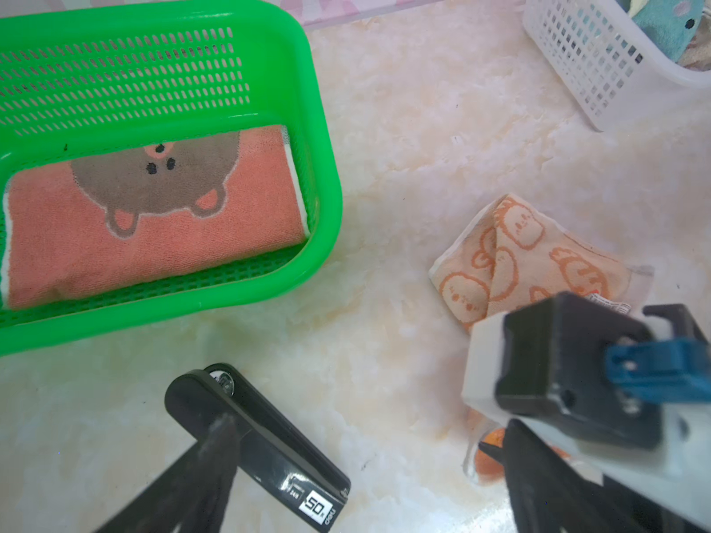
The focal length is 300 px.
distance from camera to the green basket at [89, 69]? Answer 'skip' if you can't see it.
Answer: The camera is 29 centimetres from the green basket at [89, 69].
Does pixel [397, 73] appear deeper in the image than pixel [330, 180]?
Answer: yes
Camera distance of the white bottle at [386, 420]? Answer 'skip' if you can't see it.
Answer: skip
